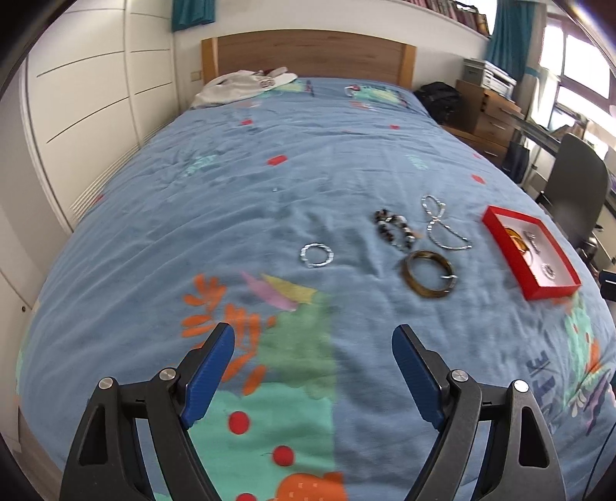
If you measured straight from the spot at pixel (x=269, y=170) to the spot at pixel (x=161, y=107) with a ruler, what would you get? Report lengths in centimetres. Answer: Approx. 146.6 cm
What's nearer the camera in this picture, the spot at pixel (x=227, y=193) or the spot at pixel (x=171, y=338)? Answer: The spot at pixel (x=171, y=338)
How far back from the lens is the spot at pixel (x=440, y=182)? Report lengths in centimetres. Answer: Approx. 47.1 cm
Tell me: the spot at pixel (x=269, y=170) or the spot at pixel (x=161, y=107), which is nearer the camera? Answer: The spot at pixel (x=269, y=170)
